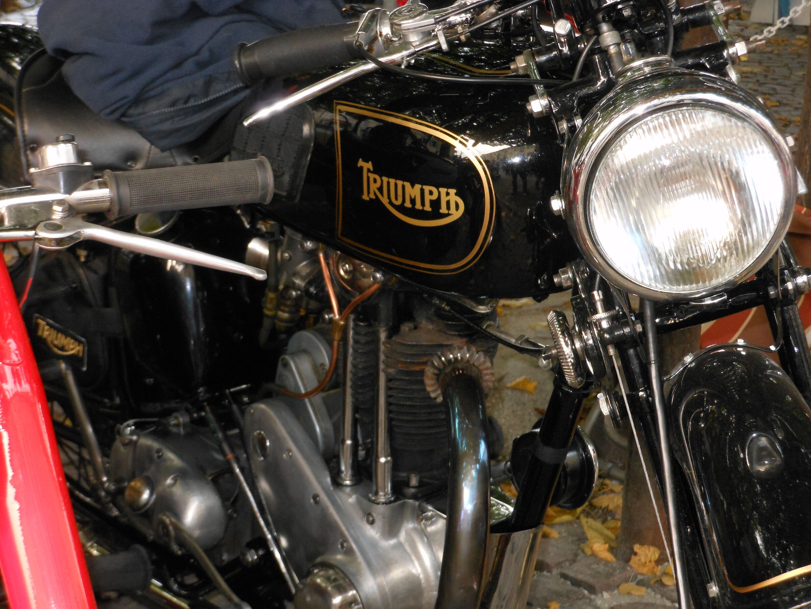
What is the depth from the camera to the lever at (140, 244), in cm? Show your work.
Edge pixels: (35, 236), (265, 270)
Physical span across the view ≈ 17.1 cm
Span in the image = √((265 − 35)² + (270 − 236)²) = 232 px
Focal length ≈ 2040 px
Depth = focal length × physical span ÷ span in the image = 2040 × 17.1 ÷ 232 = 150.4 cm
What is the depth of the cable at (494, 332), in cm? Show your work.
Edge pixels: (433, 301), (545, 351)
Physical span across the view ≈ 12.7 cm
Span in the image = √((545 − 433)² + (351 − 301)²) = 123 px
Depth = focal length × physical span ÷ span in the image = 2040 × 12.7 ÷ 123 = 210.6 cm
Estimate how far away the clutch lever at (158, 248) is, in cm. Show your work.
Edge pixels: (35, 236), (264, 270)
Physical span across the view ≈ 17.0 cm
Span in the image = √((264 − 35)² + (270 − 236)²) = 232 px
Depth = focal length × physical span ÷ span in the image = 2040 × 17.0 ÷ 232 = 149.5 cm
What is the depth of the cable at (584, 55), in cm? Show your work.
Edge pixels: (594, 35), (573, 81)
Physical span across the view ≈ 4.8 cm
Span in the image = √((594 − 573)² + (81 − 35)²) = 51 px
Depth = focal length × physical span ÷ span in the image = 2040 × 4.8 ÷ 51 = 192.0 cm
